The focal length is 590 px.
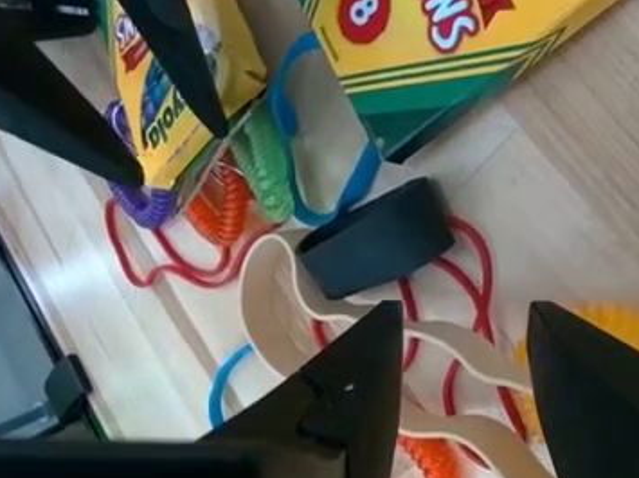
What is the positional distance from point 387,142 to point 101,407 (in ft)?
0.930

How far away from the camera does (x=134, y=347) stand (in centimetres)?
32.0

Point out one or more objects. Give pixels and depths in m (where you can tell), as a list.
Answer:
- tan band (267, 304)
- black block (378, 236): 0.156 m

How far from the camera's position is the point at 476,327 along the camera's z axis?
0.164 meters

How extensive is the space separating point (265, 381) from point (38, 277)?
0.208 metres

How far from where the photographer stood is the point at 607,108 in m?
0.126

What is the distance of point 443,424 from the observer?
0.554 feet

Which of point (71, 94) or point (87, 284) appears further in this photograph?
point (87, 284)

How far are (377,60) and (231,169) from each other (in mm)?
85

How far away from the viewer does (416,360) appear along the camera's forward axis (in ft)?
0.603

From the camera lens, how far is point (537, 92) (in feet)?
0.450

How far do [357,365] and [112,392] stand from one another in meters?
0.306

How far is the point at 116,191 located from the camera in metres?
0.285

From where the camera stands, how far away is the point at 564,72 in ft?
0.431

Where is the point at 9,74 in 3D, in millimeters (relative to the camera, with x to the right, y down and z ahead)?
(-78, -42, 162)

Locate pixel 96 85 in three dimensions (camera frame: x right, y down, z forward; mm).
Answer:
(-101, -71, 287)

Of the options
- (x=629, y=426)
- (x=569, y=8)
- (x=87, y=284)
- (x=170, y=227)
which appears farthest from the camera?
(x=87, y=284)

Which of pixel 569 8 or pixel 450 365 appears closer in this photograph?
pixel 569 8
